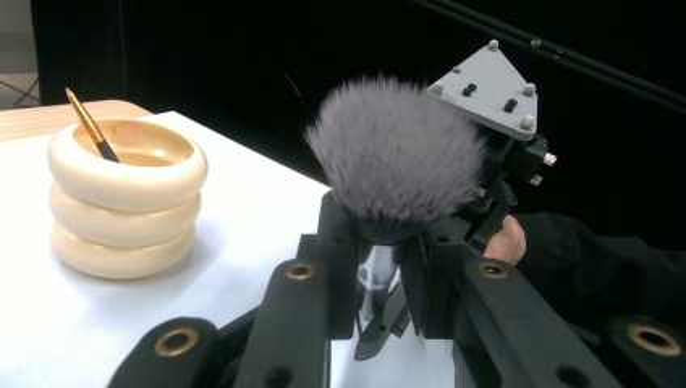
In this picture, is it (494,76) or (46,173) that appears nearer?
(494,76)

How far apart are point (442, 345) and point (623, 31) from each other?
30.04 inches

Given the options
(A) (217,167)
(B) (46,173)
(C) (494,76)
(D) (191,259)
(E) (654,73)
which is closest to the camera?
(C) (494,76)

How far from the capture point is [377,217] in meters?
0.080

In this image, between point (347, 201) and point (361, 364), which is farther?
point (361, 364)

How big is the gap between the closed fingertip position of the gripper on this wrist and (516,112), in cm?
11.2

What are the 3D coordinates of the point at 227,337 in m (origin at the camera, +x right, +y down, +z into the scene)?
(-0.021, 0.026, 0.065)

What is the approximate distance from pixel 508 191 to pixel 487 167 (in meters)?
0.030

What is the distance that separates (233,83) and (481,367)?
1105 millimetres

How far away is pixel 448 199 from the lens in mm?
79

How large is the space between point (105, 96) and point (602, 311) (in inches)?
59.53

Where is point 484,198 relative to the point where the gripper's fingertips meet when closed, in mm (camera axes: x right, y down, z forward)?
(71, -5, 87)

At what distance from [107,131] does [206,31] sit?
2.948 feet

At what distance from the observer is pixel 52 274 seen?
9.95 inches

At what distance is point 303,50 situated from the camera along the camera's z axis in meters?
0.923

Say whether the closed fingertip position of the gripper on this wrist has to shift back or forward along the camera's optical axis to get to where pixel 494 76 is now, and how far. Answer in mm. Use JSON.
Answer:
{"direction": "forward", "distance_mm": 83}

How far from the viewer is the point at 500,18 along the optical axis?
763 millimetres

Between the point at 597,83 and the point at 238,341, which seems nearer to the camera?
the point at 238,341

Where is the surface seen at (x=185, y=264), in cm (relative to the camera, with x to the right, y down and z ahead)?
(-13.8, 6.1, 30.6)

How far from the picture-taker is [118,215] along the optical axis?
23.9 centimetres

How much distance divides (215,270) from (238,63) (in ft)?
2.814

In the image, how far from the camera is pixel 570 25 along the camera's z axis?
0.728 m

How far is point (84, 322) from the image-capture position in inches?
9.13

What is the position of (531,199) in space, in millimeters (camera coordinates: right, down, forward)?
(472, 13, 876)

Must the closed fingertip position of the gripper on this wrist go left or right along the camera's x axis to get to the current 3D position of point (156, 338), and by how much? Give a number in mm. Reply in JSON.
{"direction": "left", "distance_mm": 40}

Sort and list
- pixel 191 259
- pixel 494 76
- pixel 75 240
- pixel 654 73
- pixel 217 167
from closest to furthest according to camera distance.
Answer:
pixel 494 76 < pixel 75 240 < pixel 191 259 < pixel 217 167 < pixel 654 73

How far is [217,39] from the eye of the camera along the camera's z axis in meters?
1.025
